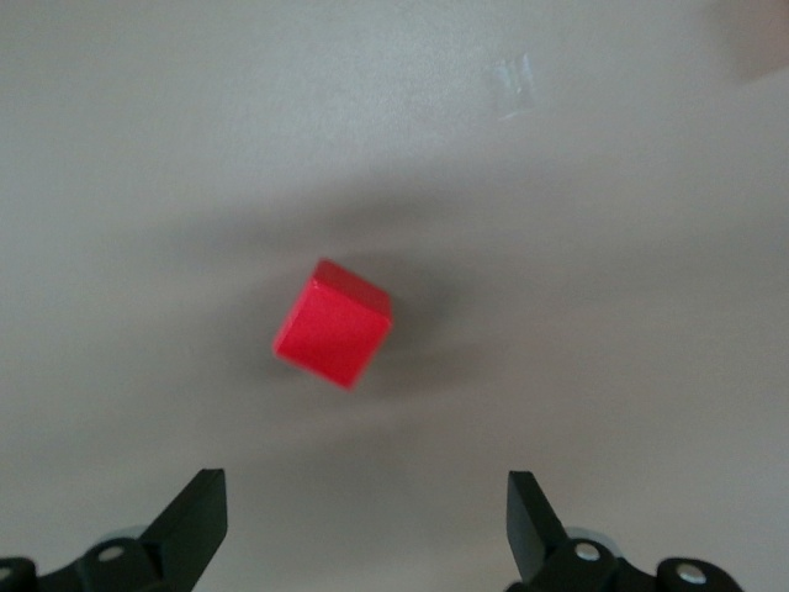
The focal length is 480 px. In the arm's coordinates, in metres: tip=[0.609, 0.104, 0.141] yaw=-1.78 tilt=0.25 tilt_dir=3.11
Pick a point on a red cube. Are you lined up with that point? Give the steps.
Red cube: at (333, 332)
Spot straight below the gripper: (370, 356)
Gap right in the picture ≈ -0.019 m
Gap up in the picture ≈ 0.014 m
Picture right, in the arm's axes = (cos(yaw), sin(yaw)) = (cos(-1.78), sin(-1.78)) = (-0.208, -0.978)
Picture up, in the arm's axes = (-sin(yaw), cos(yaw)) = (0.978, -0.208)
Move = gap right * picture right + gap up * picture up = -0.019 * (-0.208, -0.978) + 0.014 * (0.978, -0.208) = (0.018, 0.016) m
Goal = tip + move = (0.609, 0.104) + (0.018, 0.016) = (0.627, 0.120) m
Length of the move = sqrt(0.018^2 + 0.016^2) = 0.024 m
Lined up (within 0.02 m)? 0.024 >= 0.02, so no
